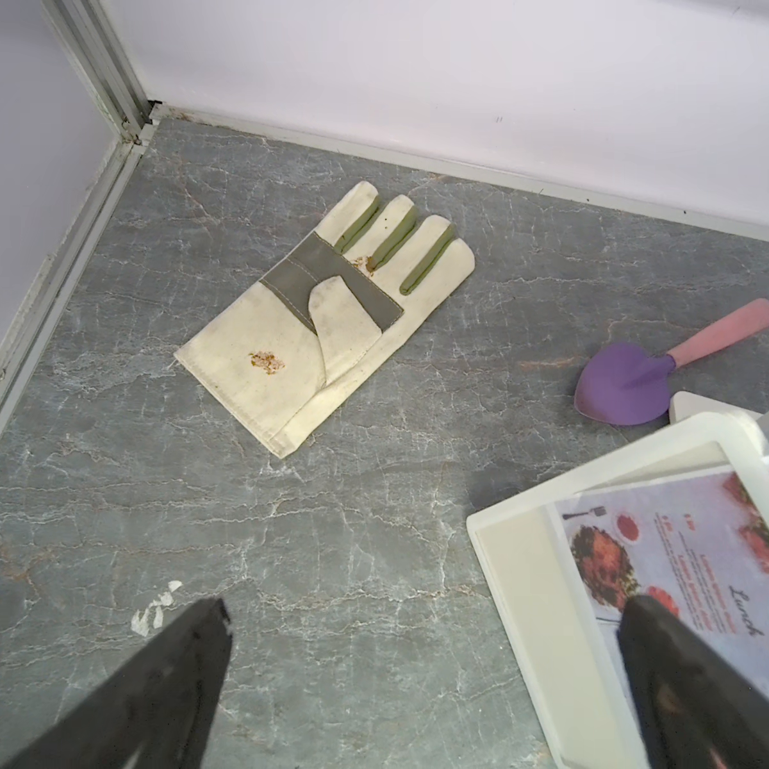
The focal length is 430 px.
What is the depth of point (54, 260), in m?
0.393
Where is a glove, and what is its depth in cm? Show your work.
Position in the image: (300, 340)
Edges: (227, 409), (415, 224)
Apparent span = sqrt((415 - 227)^2 + (409 - 224)^2) = 264 px
Physical span ≈ 24.0 cm
Distance = focal length * physical span / apparent span = 430 * 24.0 / 264 = 39.1 cm
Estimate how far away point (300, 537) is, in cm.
32.7
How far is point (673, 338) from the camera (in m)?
0.421
